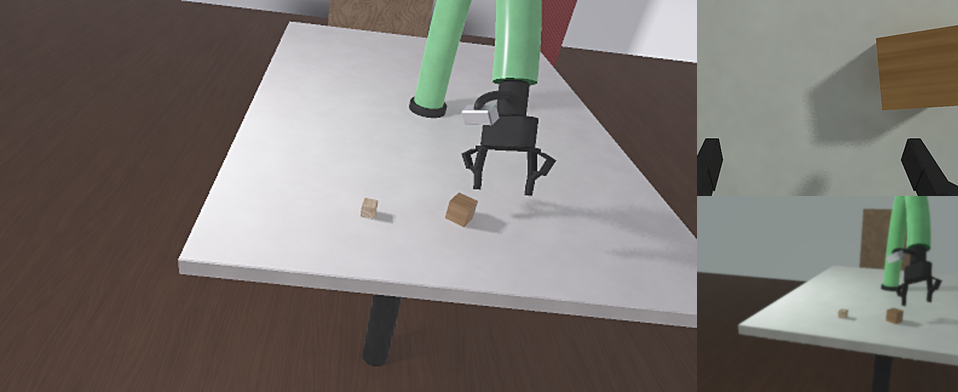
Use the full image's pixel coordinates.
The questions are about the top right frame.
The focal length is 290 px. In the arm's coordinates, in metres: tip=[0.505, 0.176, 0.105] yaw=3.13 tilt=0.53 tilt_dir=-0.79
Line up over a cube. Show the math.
Cube: pixel (921, 69)
Spot straight below the gripper: (843, 116)
Error right in the image ≈ 0.045 m
Error up in the image ≈ 0.038 m
Image right, in the arm's axes = (cos(yaw), sin(yaw)) = (cos(3.13), sin(3.13)) = (-1.000, 0.012)
Image up, in the arm's axes = (-sin(yaw), cos(yaw)) = (-0.012, -1.000)
Move = error right * image right + error up * image up = 0.045 * (-1.000, 0.012) + 0.038 * (-0.012, -1.000) = (-0.045, -0.037) m
Goal = tip + move = (0.505, 0.176) + (-0.045, -0.037) = (0.460, 0.139) m
Distance to move = sqrt((-0.045)^2 + (-0.037)^2) = 0.058 m
Already lined up (within 0.02 m)? 0.058 >= 0.02, so no
